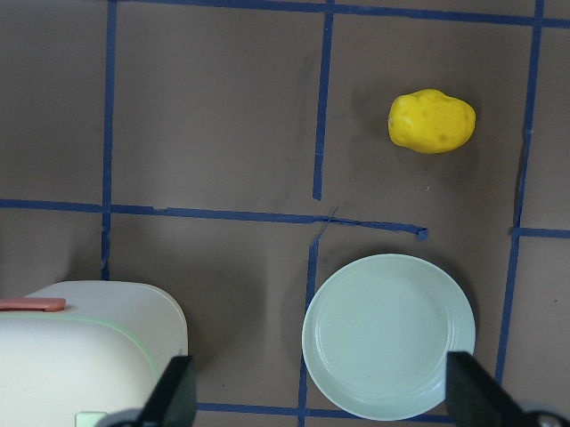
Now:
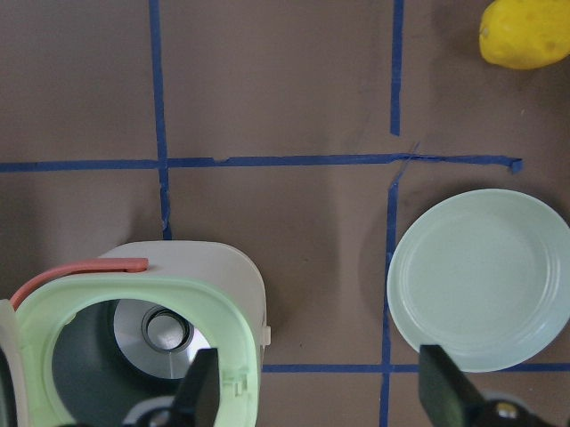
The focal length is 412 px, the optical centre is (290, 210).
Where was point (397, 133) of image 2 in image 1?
[319, 198]
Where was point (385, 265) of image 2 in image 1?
[303, 316]
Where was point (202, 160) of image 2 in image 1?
[143, 209]
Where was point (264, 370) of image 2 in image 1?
hidden
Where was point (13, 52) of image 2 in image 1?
out of view
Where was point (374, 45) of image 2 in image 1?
[302, 121]
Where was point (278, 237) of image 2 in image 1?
[207, 284]
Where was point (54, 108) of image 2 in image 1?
[11, 152]
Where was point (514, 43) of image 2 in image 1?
[413, 132]
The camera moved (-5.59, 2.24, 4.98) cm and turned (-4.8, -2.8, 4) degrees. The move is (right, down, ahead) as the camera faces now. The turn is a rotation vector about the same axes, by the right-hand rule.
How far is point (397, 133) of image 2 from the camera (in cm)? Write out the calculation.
Same point in image 1: (319, 198)
Lens distortion: small
With the camera's turn undone = (319, 198) rotated by (4.8, 2.8, -4) degrees = (337, 160)
Disparity in x = 337 - 397 = -60 px
Pixels from centre = 337 - 290 = 47 px
Depth = (focal length * move right - pixels from centre * move ahead) / disparity = (412 * (-5.59) - 47 * 4.98) / (-60) = (-2303.08 - 234.06) / (-60) = -2537.14 / (-60) = 42.3 cm
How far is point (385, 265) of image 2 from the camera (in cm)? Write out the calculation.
Same point in image 1: (303, 316)
Lens distortion: small
With the camera's turn undone = (303, 316) rotated by (4.8, 2.8, -4) degrees = (329, 278)
Disparity in x = 329 - 385 = -56 px
Pixels from centre = 329 - 290 = 39 px
Depth = (focal length * move right - pixels from centre * move ahead) / disparity = (412 * (-5.59) - 39 * 4.98) / (-56) = (-2303.08 - 194.22) / (-56) = -2497.3 / (-56) = 44.6 cm
